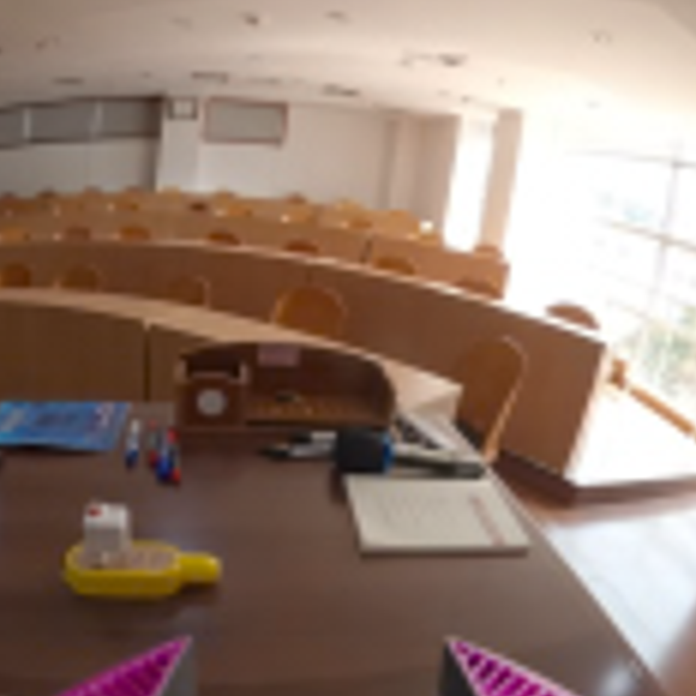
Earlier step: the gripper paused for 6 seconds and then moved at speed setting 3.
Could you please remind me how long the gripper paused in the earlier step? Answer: The gripper paused for 6 seconds.
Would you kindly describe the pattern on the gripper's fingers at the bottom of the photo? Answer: Magenta with dark stripes
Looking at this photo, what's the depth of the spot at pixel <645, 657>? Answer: approximately 1.60 m
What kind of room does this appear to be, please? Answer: A lecture hall
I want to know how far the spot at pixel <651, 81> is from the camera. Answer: approximately 2.52 m
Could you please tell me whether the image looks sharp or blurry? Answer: The image looks blurry, with little fine detail visible.
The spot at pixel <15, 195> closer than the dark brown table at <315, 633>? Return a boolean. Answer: false
